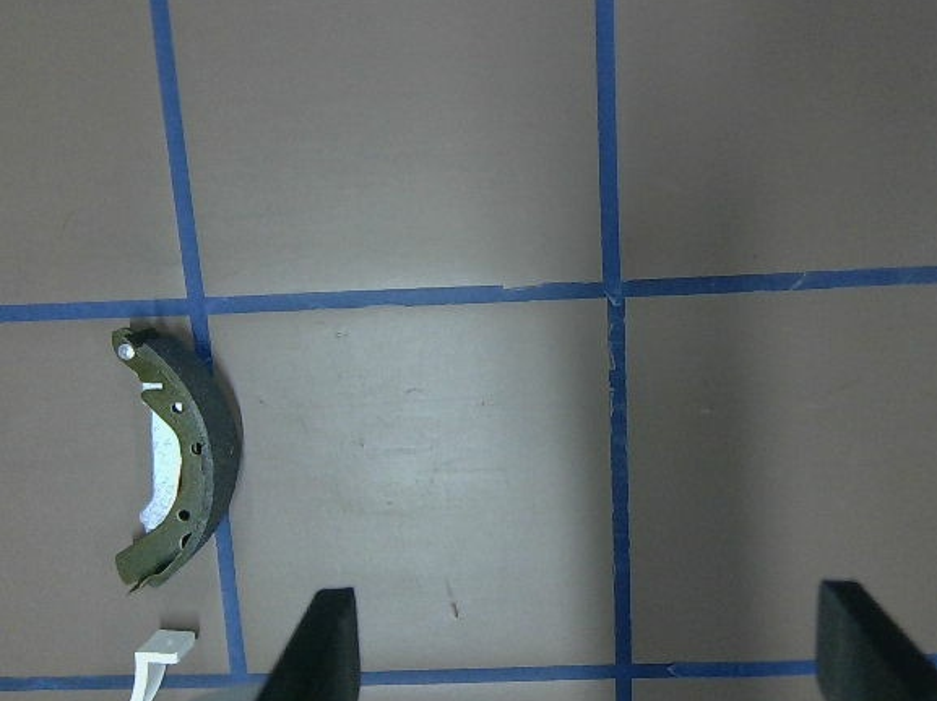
After going 60 cm forward, am I still short of the shoe seen at (187, 460)?
no
Tell me whether the shoe seen at (187, 460) is left or right of the end effector.
left
